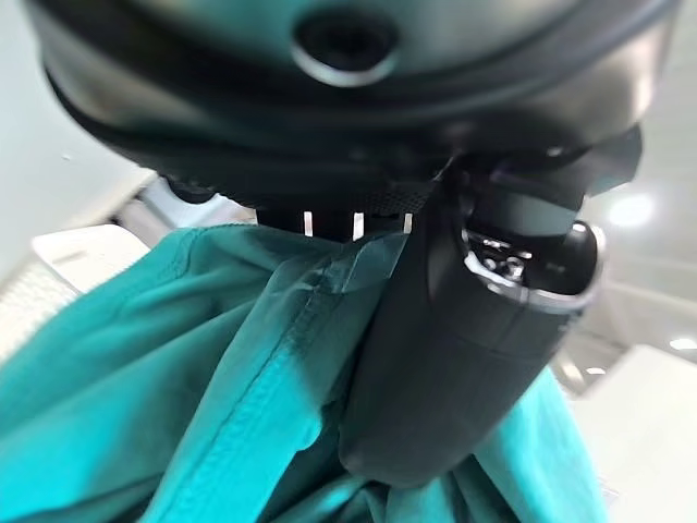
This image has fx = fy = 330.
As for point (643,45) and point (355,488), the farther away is point (355,488).
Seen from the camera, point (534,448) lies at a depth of 7.4 cm.
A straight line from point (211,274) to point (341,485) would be 7.0 cm long.
